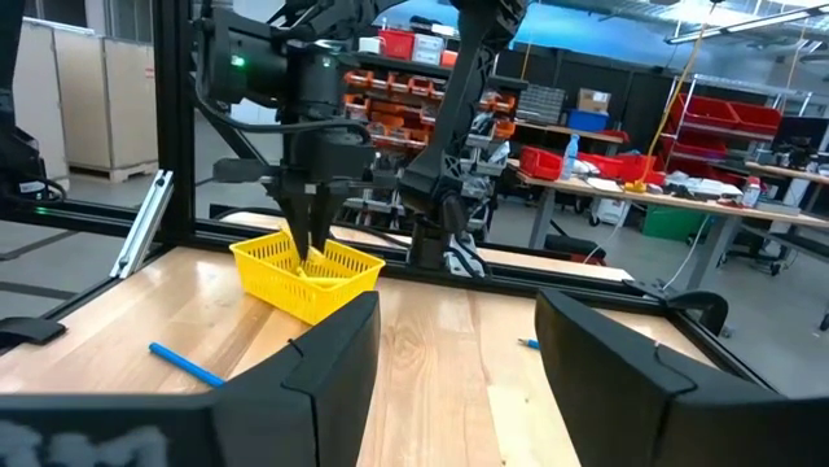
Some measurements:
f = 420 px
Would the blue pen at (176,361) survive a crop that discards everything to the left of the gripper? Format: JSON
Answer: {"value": "no"}
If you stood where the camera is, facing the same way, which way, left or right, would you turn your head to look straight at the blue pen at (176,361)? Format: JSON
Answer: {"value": "left"}
